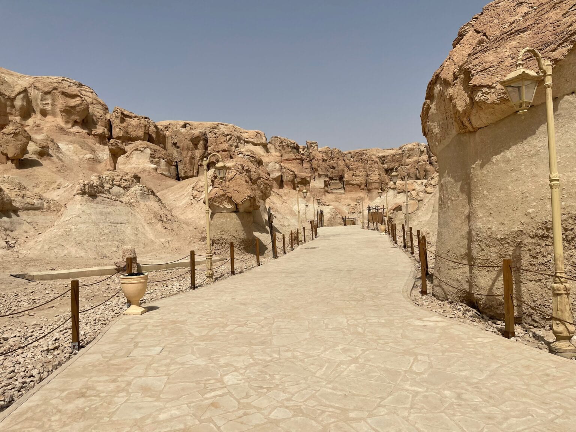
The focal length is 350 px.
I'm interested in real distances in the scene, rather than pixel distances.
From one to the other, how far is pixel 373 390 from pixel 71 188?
27927mm

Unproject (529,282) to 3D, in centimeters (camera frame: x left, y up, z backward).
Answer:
(-422, -116, -609)

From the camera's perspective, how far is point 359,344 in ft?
17.3

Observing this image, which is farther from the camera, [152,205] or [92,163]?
[92,163]

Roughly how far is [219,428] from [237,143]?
58.6m

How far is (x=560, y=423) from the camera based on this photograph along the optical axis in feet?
10.0

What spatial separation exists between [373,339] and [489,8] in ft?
23.9

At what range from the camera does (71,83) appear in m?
48.3

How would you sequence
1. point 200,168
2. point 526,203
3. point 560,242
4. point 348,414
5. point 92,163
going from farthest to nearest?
point 200,168
point 92,163
point 526,203
point 560,242
point 348,414

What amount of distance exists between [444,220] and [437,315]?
2862 millimetres

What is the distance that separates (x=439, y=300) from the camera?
8523 millimetres

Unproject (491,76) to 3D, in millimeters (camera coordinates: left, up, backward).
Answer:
(-3845, 2628, -6582)

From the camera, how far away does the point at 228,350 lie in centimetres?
519

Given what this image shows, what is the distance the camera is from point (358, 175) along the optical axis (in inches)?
2872

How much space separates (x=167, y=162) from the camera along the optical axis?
150 feet

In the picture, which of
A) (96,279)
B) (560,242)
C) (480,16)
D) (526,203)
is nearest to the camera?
(560,242)

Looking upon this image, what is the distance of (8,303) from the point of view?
1066 centimetres

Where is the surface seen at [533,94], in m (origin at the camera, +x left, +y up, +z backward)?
(-3.28, 1.62, -4.65)

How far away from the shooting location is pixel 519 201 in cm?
633

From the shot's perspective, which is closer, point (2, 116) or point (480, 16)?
point (480, 16)

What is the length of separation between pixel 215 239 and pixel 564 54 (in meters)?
17.4

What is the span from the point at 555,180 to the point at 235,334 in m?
5.35

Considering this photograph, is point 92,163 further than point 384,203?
No
